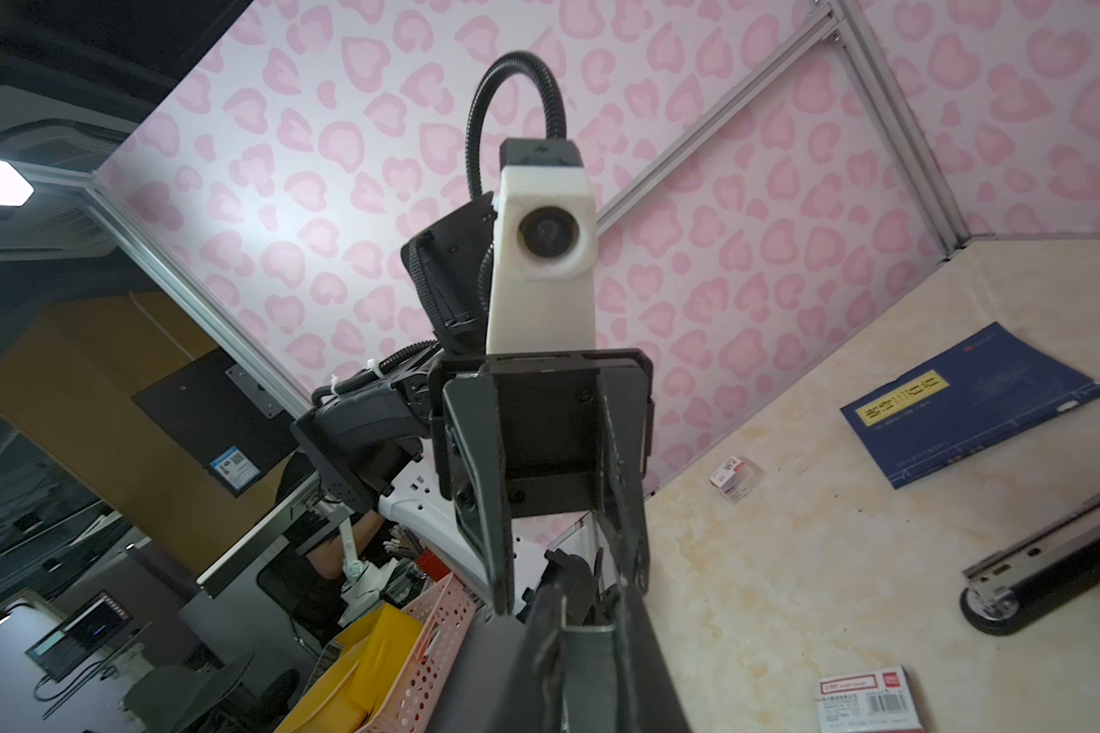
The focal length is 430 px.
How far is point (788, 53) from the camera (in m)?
0.638
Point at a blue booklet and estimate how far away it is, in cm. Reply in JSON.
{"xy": [992, 386], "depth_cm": 44.8}
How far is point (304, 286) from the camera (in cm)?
73.0
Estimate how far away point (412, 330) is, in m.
0.755
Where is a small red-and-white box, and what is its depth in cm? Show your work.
Location: (864, 704)
Endpoints: (818, 717), (913, 701)
Size in the image = √((913 - 818)² + (717 - 701)²) = 96 px
True size ≈ 6.8 cm
Depth = focal length · true size / size in the image = 430 · 6.8 / 96 = 30.5 cm
